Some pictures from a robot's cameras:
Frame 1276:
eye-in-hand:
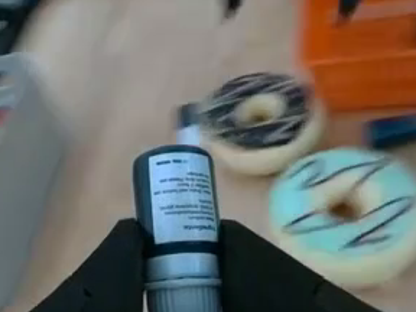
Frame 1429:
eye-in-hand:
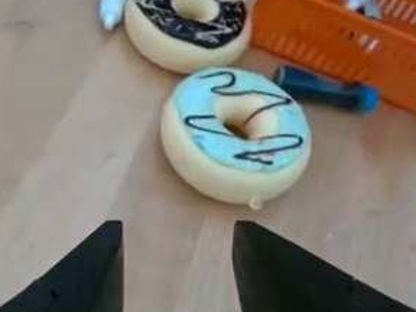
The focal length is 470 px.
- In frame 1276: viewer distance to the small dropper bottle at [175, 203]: 0.103 m
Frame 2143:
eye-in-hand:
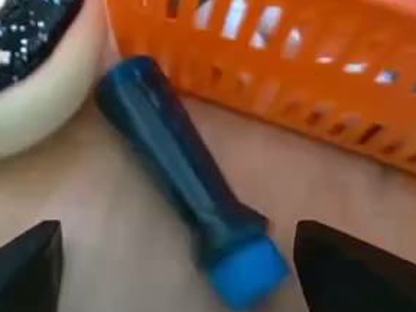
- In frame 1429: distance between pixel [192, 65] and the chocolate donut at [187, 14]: 0.043 m
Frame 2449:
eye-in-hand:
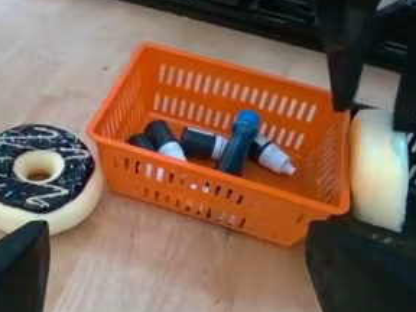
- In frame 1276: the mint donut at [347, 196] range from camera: 0.281 m
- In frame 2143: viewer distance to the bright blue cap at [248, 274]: 0.102 m
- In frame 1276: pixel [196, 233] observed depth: 0.101 m
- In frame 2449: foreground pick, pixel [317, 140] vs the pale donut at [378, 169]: The pale donut at [378, 169]
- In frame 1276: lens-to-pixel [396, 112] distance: 0.334 m
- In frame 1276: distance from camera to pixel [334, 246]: 0.256 m
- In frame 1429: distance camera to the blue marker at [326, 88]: 0.310 m
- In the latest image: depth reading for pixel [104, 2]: 0.488 m
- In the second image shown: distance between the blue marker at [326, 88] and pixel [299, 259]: 0.237 m
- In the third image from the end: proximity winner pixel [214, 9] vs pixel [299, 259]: Pixel [299, 259]
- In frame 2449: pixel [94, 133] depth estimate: 0.267 m
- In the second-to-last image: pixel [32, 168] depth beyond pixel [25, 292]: 0.040 m
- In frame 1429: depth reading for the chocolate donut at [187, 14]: 0.310 m
